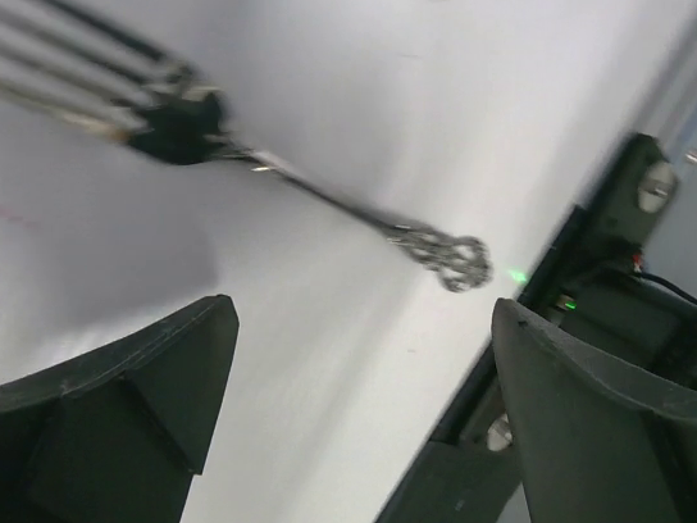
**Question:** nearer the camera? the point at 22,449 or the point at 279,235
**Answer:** point at 22,449

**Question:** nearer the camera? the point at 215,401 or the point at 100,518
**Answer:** point at 100,518

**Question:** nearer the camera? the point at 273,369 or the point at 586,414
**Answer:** point at 586,414

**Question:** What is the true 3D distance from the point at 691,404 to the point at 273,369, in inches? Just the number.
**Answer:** 5.5

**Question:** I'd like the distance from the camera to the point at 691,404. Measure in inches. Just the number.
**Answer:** 2.7

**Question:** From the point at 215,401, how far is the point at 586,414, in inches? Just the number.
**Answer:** 3.7

